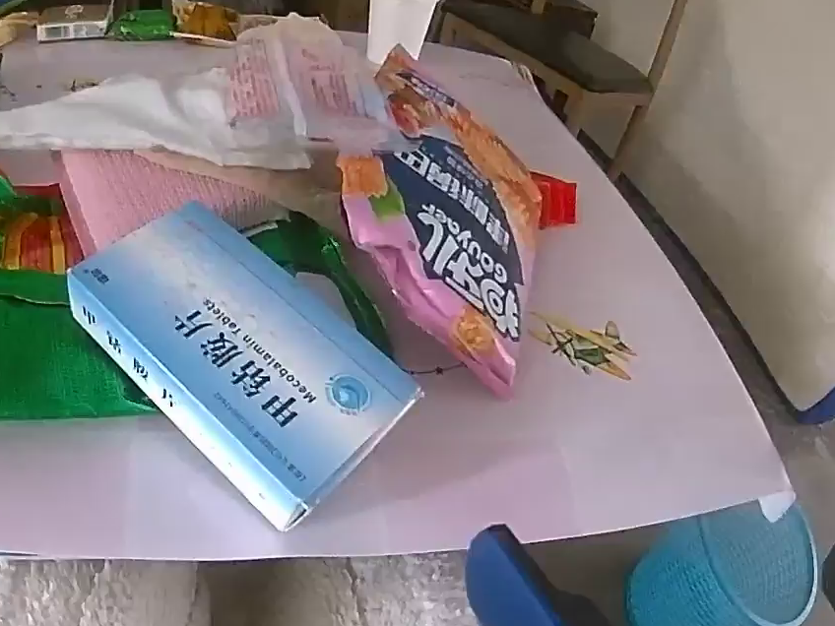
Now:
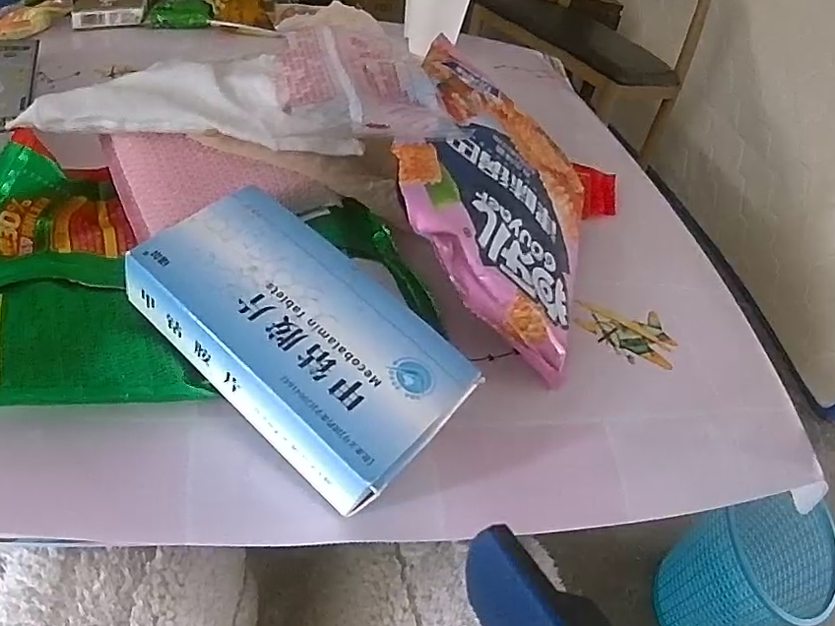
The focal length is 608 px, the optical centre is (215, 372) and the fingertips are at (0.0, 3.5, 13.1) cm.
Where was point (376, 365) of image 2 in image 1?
[311, 381]
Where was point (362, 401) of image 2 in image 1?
[296, 417]
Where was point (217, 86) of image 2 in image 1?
[165, 101]
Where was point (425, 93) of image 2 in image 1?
[375, 106]
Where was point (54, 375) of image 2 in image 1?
out of view
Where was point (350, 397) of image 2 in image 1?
[283, 413]
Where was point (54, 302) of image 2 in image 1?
[1, 319]
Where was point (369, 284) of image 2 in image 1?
[310, 299]
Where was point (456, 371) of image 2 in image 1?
[394, 386]
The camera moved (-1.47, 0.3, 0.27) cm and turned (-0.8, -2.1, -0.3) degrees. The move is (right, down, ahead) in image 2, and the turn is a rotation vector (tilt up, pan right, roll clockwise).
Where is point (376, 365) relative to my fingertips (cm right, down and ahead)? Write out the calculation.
In image 1: (311, 381)
Lens distortion: small
With the camera's turn undone = (311, 381) rotated by (0.8, 2.1, 0.3) degrees = (334, 373)
Parallax in x = 334 − 376 = -42 px
Pixels from centre = 334 − 215 = 119 px
Depth = (focal length × move right − pixels from centre × move ahead) / parallax = (608 × (-1.47) − 119 × 0.27) / (-42) = (-893.76 − 32.13) / (-42) = -925.89 / (-42) = 22.0 cm
Right of the camera = (x − centre x) × depth / focal length = (376 − 215) × 22.0 / 608 = 5.8 cm
Down from the camera = (y − centre y) × depth / focal length = (365 − 372) × 22.0 / 608 = -0.3 cm
From the fingertips = (right, down, depth) − fingertips = (5.8, -0.3, 22.0) − (0.0, 3.5, 13.1) = (5.8, -3.8, 8.9) cm
If I closed now, would that point be between the fingertips? no
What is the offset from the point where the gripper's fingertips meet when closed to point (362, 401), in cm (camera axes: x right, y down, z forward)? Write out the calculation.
In image 1: (296, 417)
Lens distortion: small
With the camera's turn undone = (296, 417) rotated by (0.8, 2.1, 0.3) degrees = (318, 409)
Parallax in x = 318 − 362 = -44 px
Pixels from centre = 318 − 215 = 103 px
Depth = (focal length × move right − pixels from centre × move ahead) / parallax = (608 × (-1.47) − 103 × 0.27) / (-44) = (-893.76 − 27.81) / (-44) = -921.57 / (-44) = 20.9 cm
Right of the camera = (x − centre x) × depth / focal length = (362 − 215) × 20.9 / 608 = 5.1 cm
Down from the camera = (y − centre y) × depth / focal length = (401 − 372) × 20.9 / 608 = 1.0 cm
From the fingertips = (right, down, depth) − fingertips = (5.1, 1.0, 20.9) − (0.0, 3.5, 13.1) = (5.1, -2.5, 7.8) cm
If I closed now, would that point be between the fingertips? no
